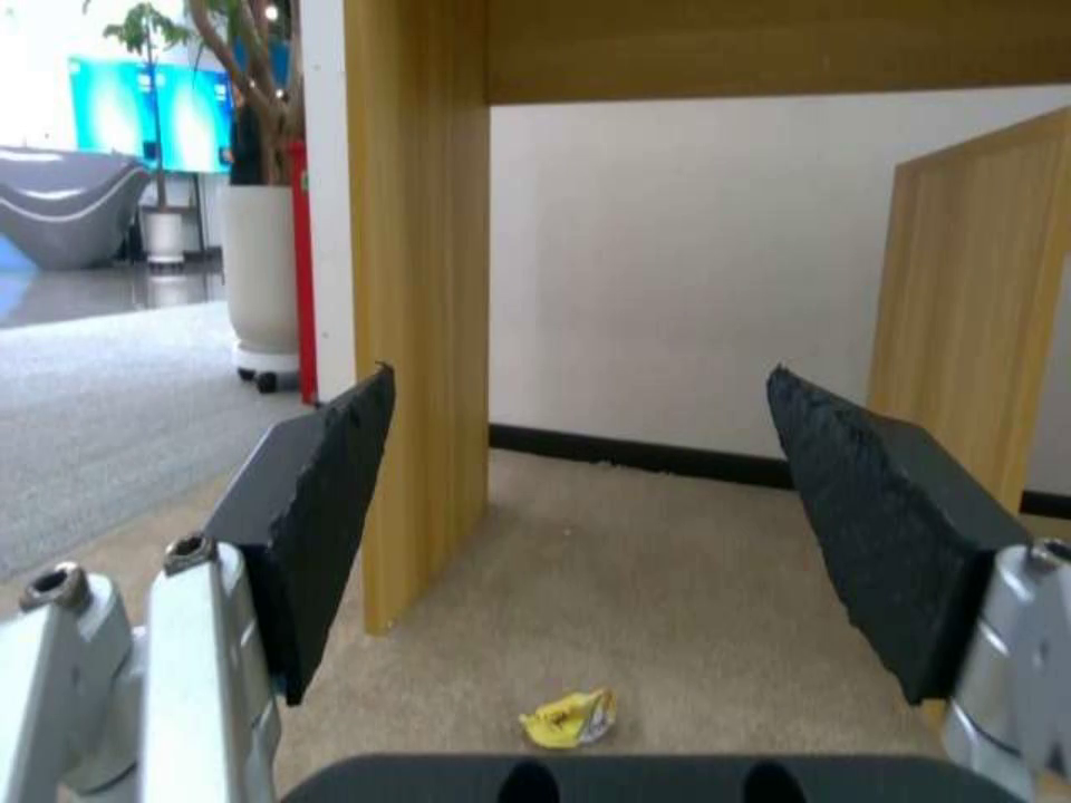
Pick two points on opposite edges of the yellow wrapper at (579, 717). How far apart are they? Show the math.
Physical size ≈ 11.1 cm
Endpoints: (529, 739), (616, 702)
Apparent size = √((616 - 529)² + (739 - 702)²) = 95 px
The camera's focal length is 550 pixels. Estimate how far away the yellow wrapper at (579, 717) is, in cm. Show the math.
Depth = focal length · physical size / apparent size = 550 · 11.1 / 95 = 64.3 cm
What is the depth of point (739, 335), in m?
1.232
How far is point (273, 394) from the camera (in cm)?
185.1
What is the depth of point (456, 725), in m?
0.644
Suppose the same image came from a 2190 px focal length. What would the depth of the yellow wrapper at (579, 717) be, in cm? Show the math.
Depth = focal length · physical size / apparent size = 2190 · 11.1 / 95 = 255.9 cm
